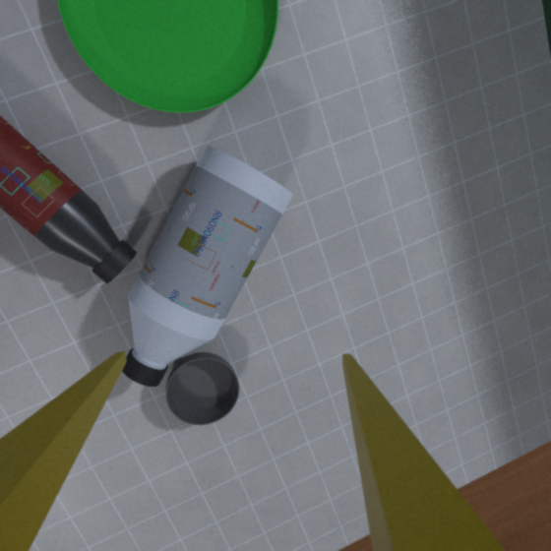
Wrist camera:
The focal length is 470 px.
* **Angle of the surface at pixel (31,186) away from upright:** 74°
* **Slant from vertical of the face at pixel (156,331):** 54°
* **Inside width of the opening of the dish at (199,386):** 54 millimetres
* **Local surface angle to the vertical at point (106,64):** 64°
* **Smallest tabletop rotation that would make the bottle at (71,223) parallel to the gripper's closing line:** 47°
